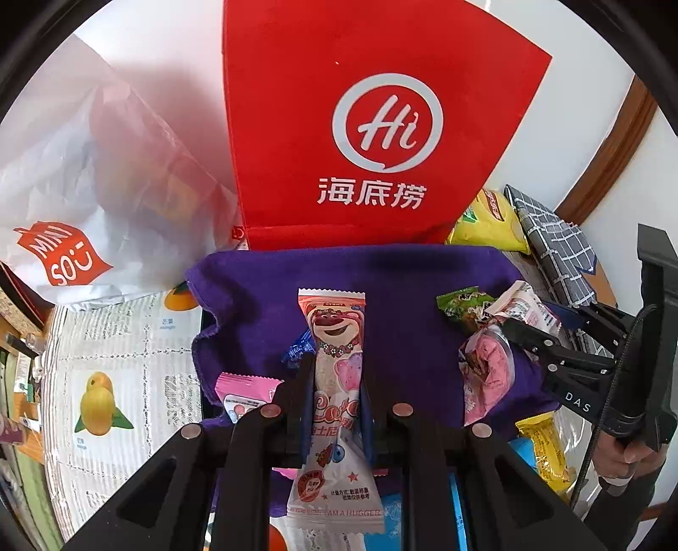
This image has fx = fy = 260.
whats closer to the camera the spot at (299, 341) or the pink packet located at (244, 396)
Pretty sure it's the pink packet located at (244, 396).

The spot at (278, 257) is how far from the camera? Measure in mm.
I'd estimate 228 mm.

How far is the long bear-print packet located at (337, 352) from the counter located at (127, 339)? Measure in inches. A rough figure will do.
~9 in

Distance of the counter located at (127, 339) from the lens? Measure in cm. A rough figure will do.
It's 20 cm away.

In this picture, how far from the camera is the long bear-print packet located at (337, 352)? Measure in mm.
The camera is 109 mm from the long bear-print packet located at (337, 352).

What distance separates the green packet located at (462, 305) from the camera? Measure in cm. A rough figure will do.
The camera is 23 cm from the green packet located at (462, 305).

